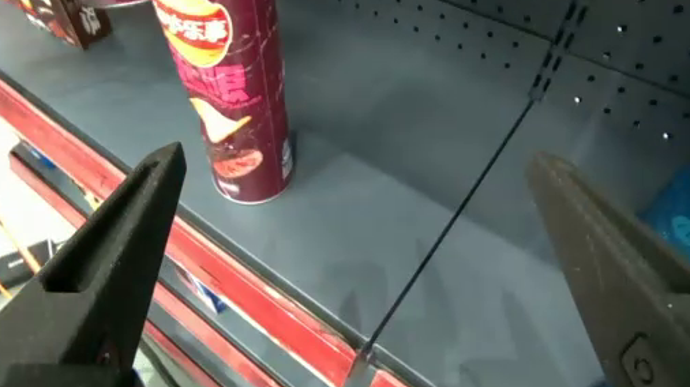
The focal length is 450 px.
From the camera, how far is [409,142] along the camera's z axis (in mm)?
403

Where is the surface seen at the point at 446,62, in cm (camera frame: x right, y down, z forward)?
(10.7, -13.8, 46.7)

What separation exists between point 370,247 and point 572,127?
23.2cm

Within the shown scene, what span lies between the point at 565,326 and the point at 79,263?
0.312 meters

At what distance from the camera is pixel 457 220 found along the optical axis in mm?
357

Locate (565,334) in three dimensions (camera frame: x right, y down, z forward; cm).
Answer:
(14.7, 9.4, 30.8)

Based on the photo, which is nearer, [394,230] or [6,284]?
[394,230]

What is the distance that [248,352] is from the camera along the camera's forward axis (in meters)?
0.683

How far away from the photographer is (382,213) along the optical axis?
358 millimetres

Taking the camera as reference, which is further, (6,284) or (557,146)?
(6,284)

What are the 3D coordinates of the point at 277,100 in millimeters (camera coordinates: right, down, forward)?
(-45, -63, 298)

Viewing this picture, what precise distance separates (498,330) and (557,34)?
256mm

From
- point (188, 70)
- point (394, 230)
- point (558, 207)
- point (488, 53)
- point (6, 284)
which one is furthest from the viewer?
point (6, 284)

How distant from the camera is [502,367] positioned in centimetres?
29.3

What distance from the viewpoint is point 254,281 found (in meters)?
0.326

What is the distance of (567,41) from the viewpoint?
38.4 cm

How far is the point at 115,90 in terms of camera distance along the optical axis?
1.449ft

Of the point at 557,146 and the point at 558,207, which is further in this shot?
the point at 557,146

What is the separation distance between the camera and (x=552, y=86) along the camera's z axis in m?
0.418

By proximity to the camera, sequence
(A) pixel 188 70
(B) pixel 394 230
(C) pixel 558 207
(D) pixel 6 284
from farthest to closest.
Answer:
(D) pixel 6 284 → (B) pixel 394 230 → (A) pixel 188 70 → (C) pixel 558 207

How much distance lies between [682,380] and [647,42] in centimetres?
36.5

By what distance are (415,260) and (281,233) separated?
10.3 cm
